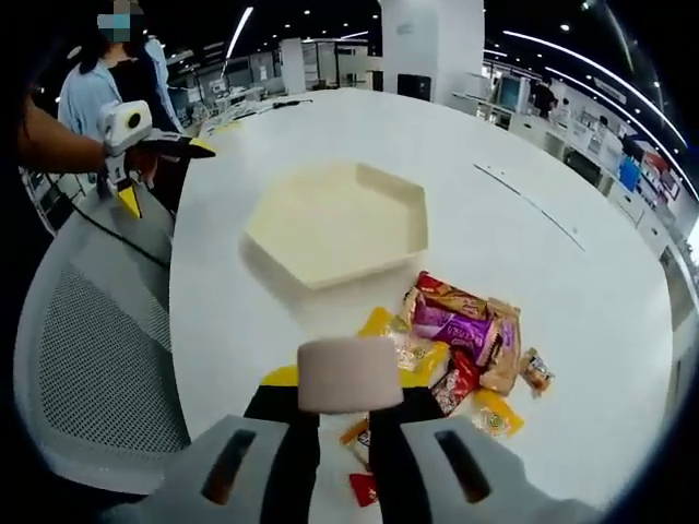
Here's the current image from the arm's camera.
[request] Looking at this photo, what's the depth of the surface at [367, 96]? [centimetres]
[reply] About 106 centimetres.
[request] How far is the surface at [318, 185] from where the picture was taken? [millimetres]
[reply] About 322 millimetres.
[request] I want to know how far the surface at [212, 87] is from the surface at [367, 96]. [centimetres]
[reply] About 603 centimetres.
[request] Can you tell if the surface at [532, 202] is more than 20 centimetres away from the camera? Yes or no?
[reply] Yes.
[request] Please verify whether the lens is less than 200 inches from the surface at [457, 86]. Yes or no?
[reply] Yes.
